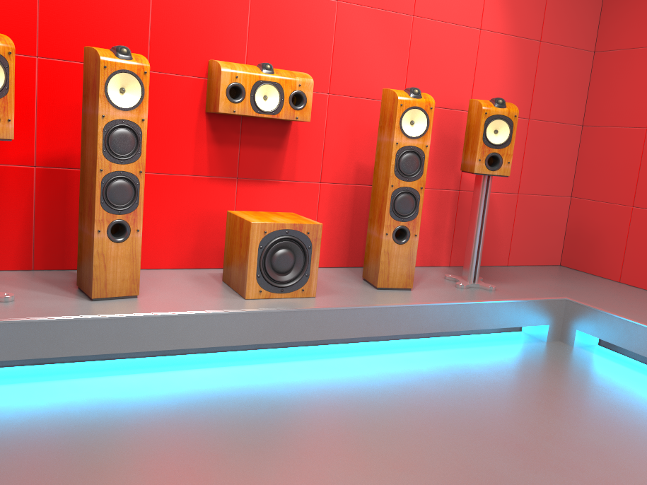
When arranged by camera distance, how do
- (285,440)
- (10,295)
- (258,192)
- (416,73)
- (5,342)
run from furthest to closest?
(416,73)
(258,192)
(10,295)
(5,342)
(285,440)

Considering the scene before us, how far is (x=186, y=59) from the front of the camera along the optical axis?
3.13 meters

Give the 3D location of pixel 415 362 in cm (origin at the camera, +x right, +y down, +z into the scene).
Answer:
(44, 57, 299)

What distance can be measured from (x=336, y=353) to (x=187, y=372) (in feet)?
2.44

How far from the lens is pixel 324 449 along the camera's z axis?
207 cm

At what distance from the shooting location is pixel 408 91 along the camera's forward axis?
10.5 feet

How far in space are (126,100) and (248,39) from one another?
0.95 metres

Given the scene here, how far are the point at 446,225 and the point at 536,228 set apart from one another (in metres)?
0.78

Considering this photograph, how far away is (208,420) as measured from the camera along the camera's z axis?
2.19 metres

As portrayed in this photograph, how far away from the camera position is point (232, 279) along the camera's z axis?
9.89 feet

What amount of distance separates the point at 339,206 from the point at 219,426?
180 cm

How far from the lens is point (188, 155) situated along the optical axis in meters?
3.22

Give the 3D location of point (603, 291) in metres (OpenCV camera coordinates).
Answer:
(1.68, 0.30, 3.81)

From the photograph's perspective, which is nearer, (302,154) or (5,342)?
(5,342)

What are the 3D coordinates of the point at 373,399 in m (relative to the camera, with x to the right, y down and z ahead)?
(0.20, 0.63, 2.51)

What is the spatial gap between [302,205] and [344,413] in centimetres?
149

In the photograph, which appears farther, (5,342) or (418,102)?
(418,102)

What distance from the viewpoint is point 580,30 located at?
4.24 m

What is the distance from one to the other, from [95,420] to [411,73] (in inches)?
103

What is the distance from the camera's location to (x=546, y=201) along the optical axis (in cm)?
441

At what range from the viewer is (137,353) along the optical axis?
270cm

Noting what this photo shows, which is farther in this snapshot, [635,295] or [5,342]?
[635,295]

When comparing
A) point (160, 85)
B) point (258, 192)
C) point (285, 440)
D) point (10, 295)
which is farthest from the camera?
point (258, 192)
